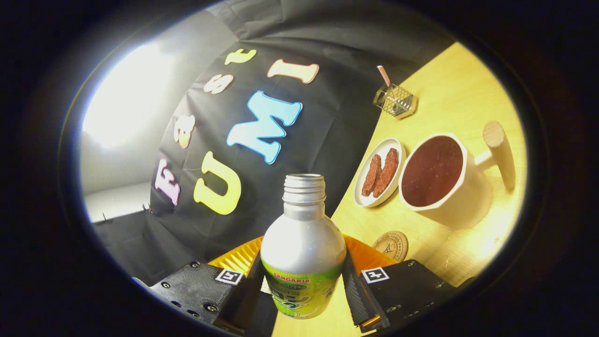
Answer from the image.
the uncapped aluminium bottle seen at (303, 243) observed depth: 0.088 m
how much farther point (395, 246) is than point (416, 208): 0.087 m
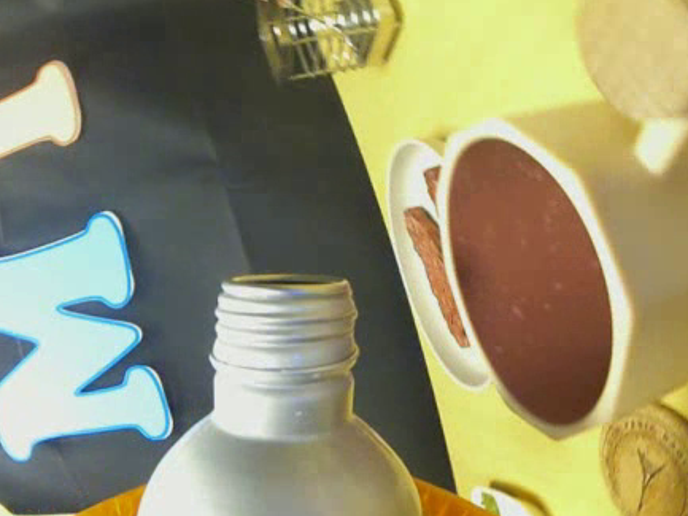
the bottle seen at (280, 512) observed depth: 0.086 m
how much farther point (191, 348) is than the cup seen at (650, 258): 0.565 m
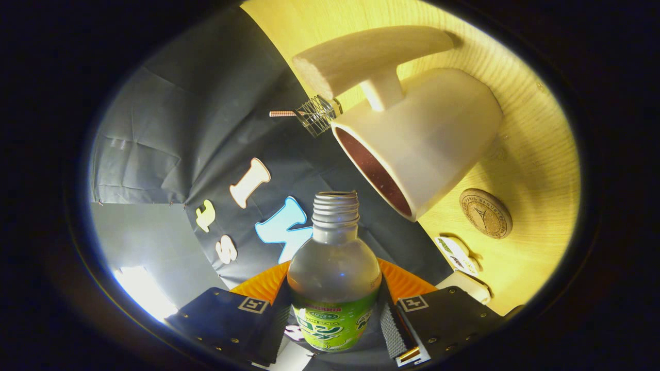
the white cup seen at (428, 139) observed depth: 0.058 m
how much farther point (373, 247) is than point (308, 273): 0.520 m
